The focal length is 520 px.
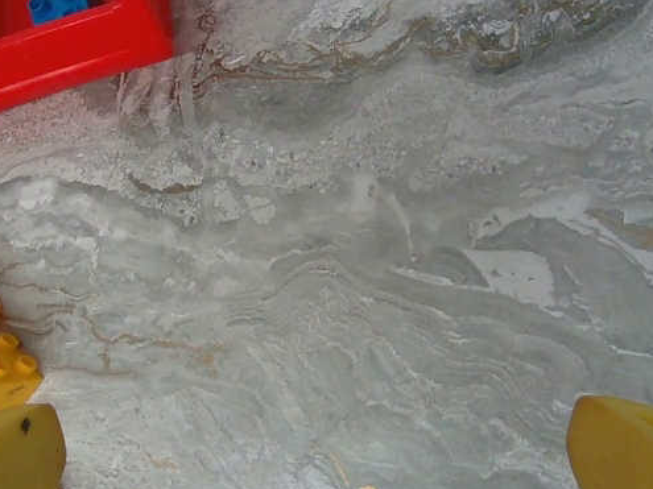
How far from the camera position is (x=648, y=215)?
0.641ft

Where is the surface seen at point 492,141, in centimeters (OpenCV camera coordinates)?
(6.8, -4.2, 21.3)

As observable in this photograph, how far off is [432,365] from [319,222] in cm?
7.5

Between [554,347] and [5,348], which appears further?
[5,348]

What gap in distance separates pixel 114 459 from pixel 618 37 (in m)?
0.280

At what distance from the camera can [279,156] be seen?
0.766ft

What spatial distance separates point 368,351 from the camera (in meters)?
0.211

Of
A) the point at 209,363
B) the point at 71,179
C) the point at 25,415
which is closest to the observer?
the point at 25,415

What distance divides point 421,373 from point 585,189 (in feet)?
0.316

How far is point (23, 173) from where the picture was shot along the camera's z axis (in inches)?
10.45

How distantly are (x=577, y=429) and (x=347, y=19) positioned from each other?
0.660ft

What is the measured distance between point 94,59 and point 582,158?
0.212m

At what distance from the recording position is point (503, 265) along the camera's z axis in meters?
0.204

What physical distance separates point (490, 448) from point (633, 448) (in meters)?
0.127

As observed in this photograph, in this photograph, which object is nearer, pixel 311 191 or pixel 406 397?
pixel 406 397

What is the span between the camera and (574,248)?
0.199 metres

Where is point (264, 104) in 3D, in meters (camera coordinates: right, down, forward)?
(-0.029, -0.066, 0.239)

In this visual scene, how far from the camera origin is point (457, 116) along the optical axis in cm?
21.7

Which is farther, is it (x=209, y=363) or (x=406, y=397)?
(x=209, y=363)

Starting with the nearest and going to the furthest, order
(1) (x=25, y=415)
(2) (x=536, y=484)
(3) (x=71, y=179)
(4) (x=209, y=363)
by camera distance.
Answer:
(1) (x=25, y=415)
(2) (x=536, y=484)
(4) (x=209, y=363)
(3) (x=71, y=179)

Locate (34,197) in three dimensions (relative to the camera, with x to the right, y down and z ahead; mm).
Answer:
(-152, -25, 261)

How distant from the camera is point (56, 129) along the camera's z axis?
0.265m

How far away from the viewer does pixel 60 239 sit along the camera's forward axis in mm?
254
